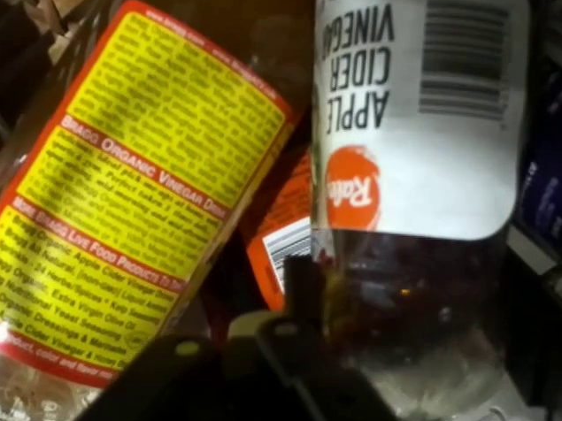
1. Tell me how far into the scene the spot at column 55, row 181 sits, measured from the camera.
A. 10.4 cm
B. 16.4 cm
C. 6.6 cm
B
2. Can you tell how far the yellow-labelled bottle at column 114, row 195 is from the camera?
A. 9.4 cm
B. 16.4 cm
B
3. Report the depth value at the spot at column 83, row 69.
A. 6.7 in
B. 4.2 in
A
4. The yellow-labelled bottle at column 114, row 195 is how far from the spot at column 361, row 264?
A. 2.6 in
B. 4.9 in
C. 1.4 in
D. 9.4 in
A
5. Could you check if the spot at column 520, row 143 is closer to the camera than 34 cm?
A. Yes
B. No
A
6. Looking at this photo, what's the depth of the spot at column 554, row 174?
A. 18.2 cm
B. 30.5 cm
A
